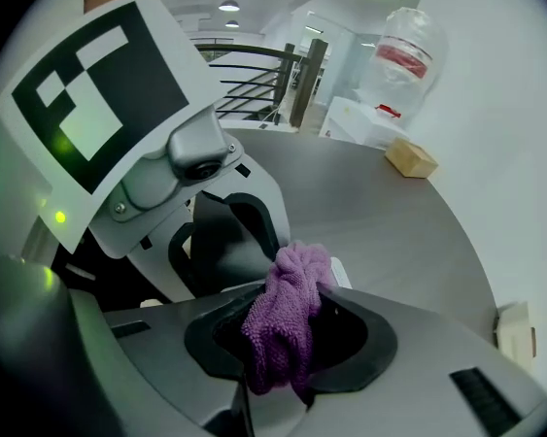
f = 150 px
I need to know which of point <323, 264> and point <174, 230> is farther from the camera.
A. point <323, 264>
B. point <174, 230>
A.
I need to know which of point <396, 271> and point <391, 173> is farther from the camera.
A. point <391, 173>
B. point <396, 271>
A.
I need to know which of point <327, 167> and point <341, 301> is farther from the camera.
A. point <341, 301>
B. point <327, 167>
B.
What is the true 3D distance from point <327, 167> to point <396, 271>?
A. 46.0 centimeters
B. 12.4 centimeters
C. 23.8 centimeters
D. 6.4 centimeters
C.
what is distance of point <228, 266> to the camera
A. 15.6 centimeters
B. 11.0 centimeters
A.
